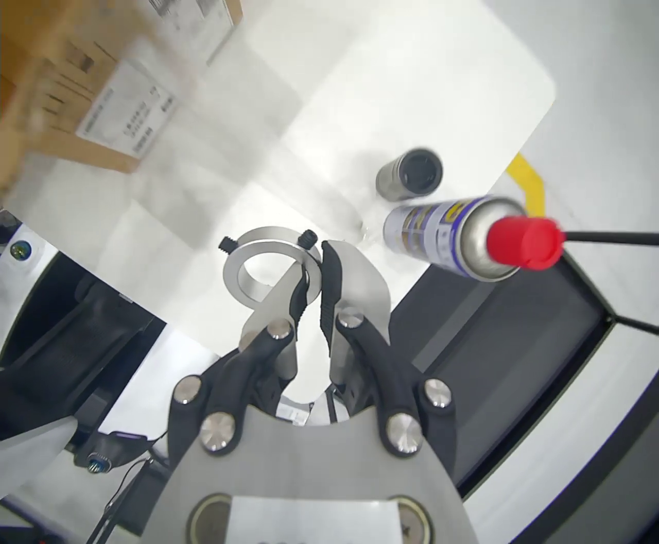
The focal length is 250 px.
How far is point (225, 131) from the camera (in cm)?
29.6
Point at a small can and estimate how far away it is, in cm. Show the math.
Location: (415, 174)
Endpoints: (404, 153), (413, 197)
Size in pixels = sqrt((413 - 404)^2 + (197 - 153)^2) = 45 px
Physical size ≈ 4.5 cm
Distance = focal length * physical size / size in pixels = 250 * 4.5 / 45 = 25.0 cm
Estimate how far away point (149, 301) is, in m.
0.326
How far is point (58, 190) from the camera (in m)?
0.291
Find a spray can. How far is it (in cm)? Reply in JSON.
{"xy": [481, 238], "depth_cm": 16.6}
